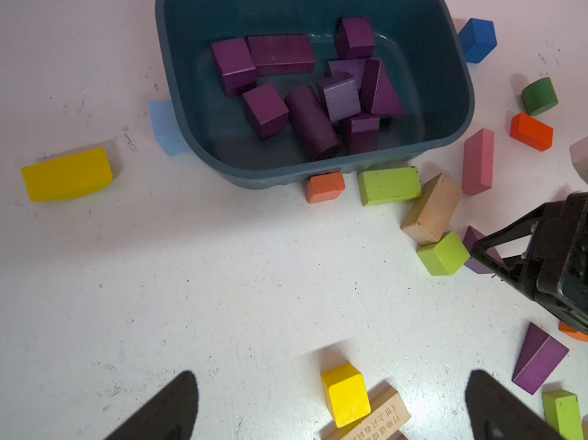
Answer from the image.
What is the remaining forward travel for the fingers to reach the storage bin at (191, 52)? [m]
around 0.216 metres

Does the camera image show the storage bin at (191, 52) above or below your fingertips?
above

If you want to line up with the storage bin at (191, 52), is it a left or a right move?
left

